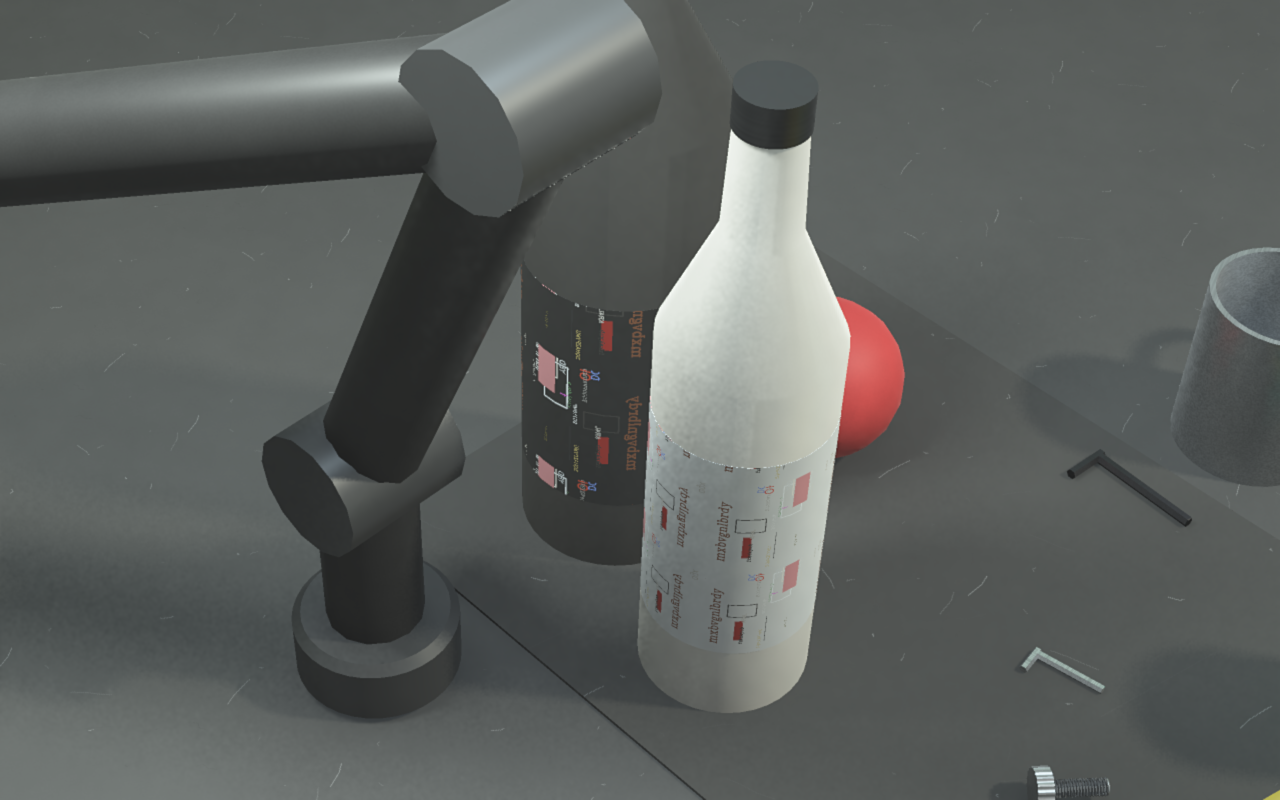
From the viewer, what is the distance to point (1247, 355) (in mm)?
973

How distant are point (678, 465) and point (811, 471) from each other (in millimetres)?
52

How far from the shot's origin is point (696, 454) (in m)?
0.806

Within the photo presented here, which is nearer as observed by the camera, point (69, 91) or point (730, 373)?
point (69, 91)

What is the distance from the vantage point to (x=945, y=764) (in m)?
0.889

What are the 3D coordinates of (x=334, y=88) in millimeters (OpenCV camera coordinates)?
(-94, -95, 639)

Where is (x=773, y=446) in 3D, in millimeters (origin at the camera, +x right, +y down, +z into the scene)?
(51, 18, 796)

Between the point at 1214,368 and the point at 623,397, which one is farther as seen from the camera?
the point at 1214,368

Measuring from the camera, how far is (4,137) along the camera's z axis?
2.237 feet

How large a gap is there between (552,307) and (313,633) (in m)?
0.172

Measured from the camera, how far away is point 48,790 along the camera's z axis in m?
0.865

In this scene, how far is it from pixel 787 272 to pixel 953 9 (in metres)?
0.616

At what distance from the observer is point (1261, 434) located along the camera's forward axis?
99.8 cm

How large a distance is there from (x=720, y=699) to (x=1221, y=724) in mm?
220

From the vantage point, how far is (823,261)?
3.720ft

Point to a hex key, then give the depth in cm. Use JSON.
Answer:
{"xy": [1130, 482], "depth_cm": 101.2}

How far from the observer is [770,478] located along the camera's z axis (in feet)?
2.650

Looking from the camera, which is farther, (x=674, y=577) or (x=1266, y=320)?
(x=1266, y=320)
